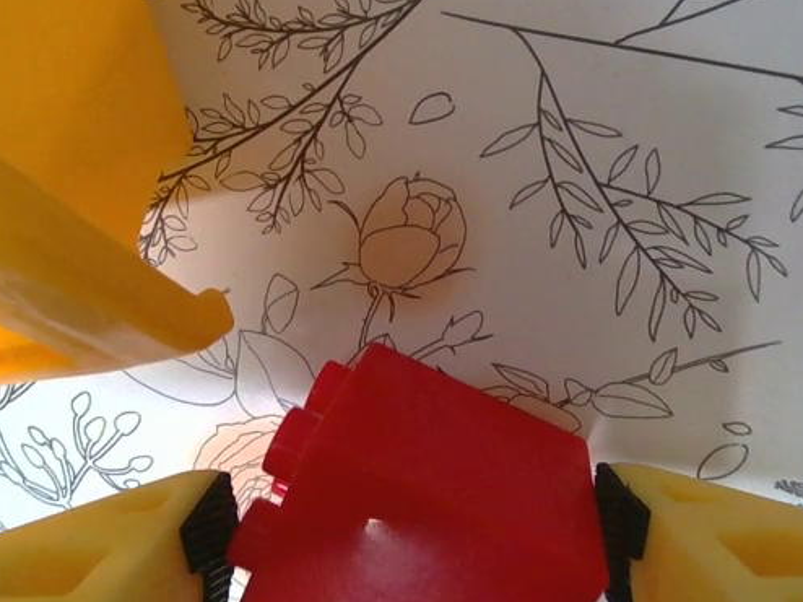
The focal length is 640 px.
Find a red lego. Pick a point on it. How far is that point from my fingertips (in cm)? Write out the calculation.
Where the fingertips would meet: at (414, 495), depth ≈ 9.3 cm
Red lego: at (436, 518), depth ≈ 7.7 cm
Ahead = object depth - fingertip depth = 7.7 - 9.3 = -1.6 cm
Right of the fingertips ≈ 0.3 cm
Down from the fingertips ≈ -0.3 cm
Distance = √(ahead² + right² + down²) = √((-1.6)² + 0.3² + (-0.3)²) = 1.7 cm
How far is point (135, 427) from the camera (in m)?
0.117
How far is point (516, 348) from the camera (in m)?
0.100
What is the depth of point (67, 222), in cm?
5.9
